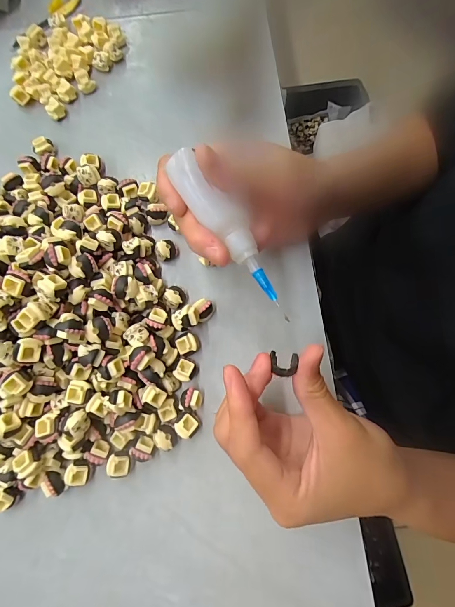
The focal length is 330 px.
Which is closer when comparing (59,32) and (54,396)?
(54,396)

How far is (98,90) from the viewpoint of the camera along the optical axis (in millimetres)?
281

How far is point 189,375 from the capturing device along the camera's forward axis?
0.766 feet

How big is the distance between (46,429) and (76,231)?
0.429 feet

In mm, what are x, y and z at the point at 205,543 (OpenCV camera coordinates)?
(-15, 159, 230)

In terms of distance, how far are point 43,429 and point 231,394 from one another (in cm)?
13.5

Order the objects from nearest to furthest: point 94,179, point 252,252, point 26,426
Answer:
point 252,252 → point 26,426 → point 94,179

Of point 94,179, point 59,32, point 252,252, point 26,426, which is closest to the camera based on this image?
point 252,252

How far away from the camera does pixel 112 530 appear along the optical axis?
231 millimetres

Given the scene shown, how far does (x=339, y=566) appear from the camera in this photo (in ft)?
0.753

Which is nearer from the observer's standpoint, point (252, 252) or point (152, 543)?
point (252, 252)

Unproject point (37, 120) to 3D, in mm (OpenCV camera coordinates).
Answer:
(-166, -161, 273)

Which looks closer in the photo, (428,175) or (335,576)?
(335,576)

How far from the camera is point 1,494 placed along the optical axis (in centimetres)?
22.0

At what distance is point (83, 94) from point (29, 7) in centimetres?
13.1

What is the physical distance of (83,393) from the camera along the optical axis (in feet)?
0.696

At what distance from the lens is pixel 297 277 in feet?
0.853

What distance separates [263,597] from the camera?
0.226 m

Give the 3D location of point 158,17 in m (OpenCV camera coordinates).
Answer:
(-0.066, -0.274, 0.292)

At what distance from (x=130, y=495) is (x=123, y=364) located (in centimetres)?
9.2

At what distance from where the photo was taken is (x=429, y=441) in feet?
1.040

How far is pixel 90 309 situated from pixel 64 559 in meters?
0.166

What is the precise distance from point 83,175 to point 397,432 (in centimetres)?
37.2
